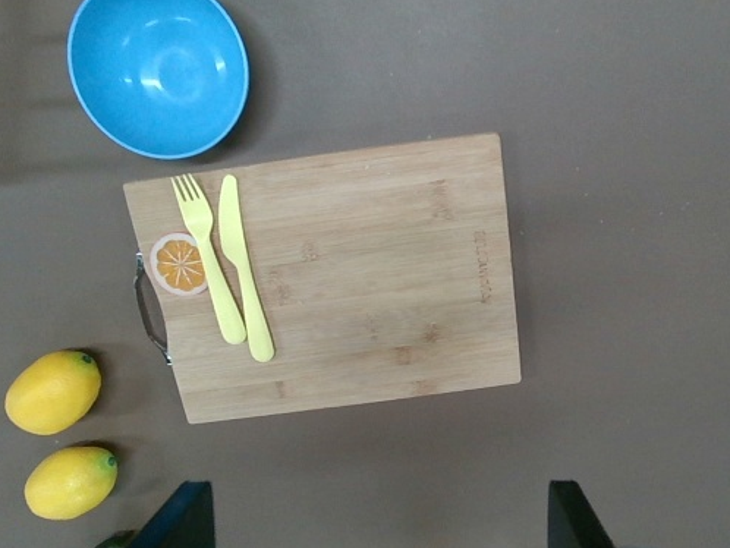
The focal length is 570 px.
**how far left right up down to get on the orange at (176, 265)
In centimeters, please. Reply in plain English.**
In the plane normal to the approach direction, the tool must move to align with the orange at (176, 265) by 20.6 cm left and 4.4 cm up.

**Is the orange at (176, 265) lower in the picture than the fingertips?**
No.

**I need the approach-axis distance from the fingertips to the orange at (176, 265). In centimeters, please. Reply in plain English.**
Moving straight along its axis, the tool tip reaches the level of the orange at (176, 265) after 34.5 cm.

